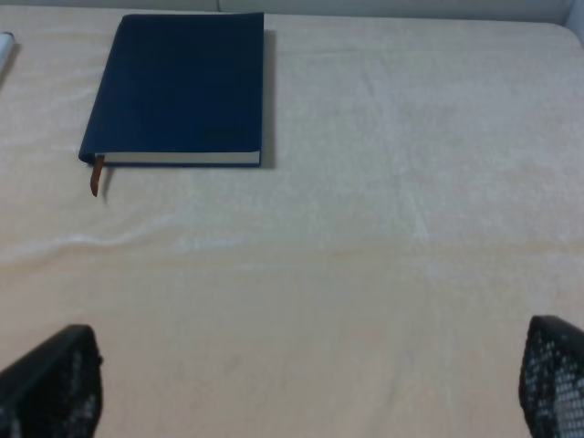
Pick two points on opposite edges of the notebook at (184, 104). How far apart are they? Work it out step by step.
True size ≈ 15.6 cm
Opposite edges: (94, 104), (262, 104)
Apparent size = 262 − 94 = 168 px
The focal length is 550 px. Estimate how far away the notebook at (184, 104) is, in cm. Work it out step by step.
Depth = focal length × true size / apparent size = 550 × 15.6 / 168 = 51.1 cm
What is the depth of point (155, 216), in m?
0.46
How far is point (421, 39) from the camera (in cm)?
62.0
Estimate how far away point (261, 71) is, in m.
0.55
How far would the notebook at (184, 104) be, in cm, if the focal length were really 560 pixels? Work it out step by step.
Depth = focal length × true size / apparent size = 560 × 15.6 / 168 = 52.0 cm
